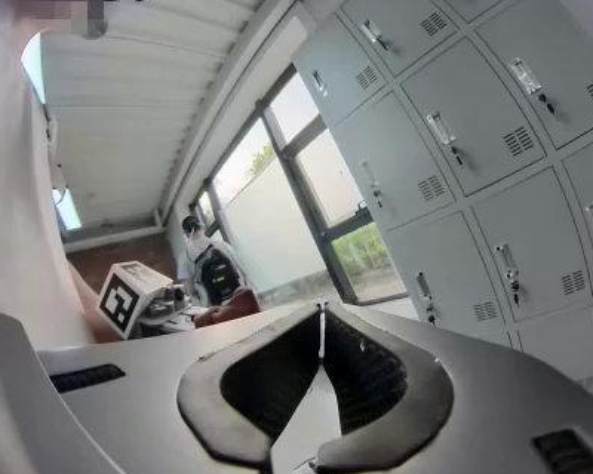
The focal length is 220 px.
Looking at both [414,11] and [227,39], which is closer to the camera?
[414,11]

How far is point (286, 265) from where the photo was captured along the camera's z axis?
89.46 inches

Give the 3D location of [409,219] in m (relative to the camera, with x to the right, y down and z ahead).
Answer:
(0.340, -0.044, 0.627)

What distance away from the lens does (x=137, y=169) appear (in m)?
2.591

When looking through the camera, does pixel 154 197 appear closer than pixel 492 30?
No

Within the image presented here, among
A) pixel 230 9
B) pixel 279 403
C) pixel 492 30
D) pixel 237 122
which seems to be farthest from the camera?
pixel 237 122

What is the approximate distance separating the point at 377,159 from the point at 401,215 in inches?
7.55

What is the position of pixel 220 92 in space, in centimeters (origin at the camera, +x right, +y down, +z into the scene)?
(-73.2, -130.0, 175.2)

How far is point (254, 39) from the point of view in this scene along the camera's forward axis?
4.275 ft

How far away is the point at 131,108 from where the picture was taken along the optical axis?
1.668 meters

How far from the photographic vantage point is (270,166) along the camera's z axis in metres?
2.070

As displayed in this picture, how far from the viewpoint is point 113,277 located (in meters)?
0.227

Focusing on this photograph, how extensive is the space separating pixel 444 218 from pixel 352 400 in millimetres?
618

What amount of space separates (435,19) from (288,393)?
81.3 centimetres

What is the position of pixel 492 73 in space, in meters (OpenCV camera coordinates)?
(0.498, -0.394, 0.349)

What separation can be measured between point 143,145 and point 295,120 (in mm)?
1878

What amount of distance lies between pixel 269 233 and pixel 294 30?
6.139 ft

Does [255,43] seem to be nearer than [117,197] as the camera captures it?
Yes

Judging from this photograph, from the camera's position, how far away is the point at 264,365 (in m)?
0.075

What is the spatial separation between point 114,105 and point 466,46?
8.277 feet

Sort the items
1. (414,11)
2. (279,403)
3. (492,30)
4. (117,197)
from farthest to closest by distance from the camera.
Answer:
(117,197) → (414,11) → (492,30) → (279,403)

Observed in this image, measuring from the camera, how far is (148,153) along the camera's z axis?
7.916ft

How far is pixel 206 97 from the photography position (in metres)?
1.923
